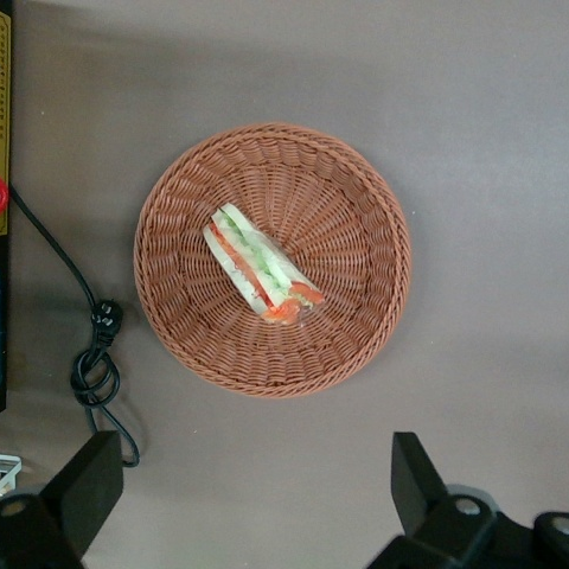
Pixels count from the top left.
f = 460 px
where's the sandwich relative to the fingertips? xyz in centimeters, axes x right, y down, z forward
-2.1, -7.7, 31.4

